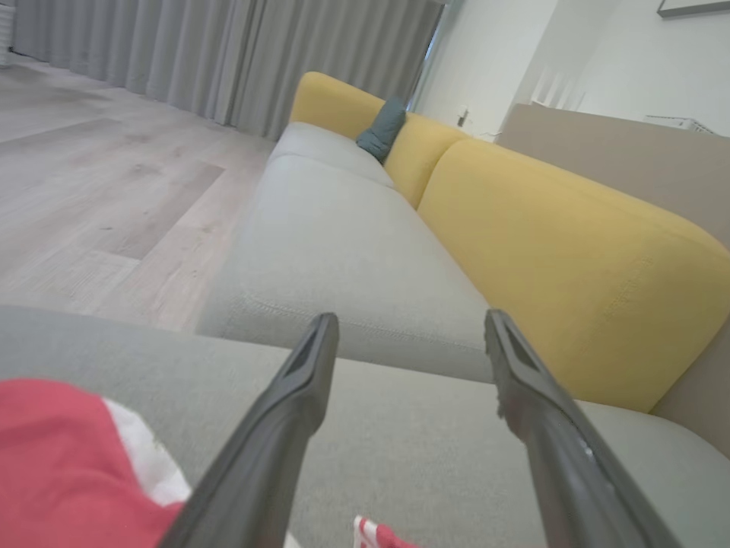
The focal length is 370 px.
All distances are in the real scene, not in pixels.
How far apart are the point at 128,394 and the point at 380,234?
675 millimetres

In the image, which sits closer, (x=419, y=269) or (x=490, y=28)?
(x=419, y=269)

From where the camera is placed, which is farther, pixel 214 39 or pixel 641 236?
pixel 214 39

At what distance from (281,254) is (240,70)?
3189 mm

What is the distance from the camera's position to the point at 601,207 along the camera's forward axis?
0.689m

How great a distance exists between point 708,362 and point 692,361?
0.146 feet

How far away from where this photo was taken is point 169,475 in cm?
23.8

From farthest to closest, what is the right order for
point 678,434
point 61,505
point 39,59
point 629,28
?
1. point 39,59
2. point 629,28
3. point 678,434
4. point 61,505

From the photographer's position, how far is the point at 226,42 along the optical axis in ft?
10.276

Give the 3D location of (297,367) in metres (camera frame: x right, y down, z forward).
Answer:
(-0.016, 0.022, 0.089)

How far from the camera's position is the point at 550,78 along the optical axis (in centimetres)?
165.1

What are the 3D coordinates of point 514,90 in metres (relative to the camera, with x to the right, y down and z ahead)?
(0.703, -0.869, 1.706)

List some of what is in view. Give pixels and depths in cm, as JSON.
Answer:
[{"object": "dark small pillow", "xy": [381, 129], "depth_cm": 232.2}, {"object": "red cloth", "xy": [15, 465], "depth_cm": 20.8}]

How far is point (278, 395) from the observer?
79mm

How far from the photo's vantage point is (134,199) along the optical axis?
58.31 inches

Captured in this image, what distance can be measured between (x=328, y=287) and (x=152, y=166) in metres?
1.649

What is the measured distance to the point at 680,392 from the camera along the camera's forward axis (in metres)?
0.696

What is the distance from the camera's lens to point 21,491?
19.8cm
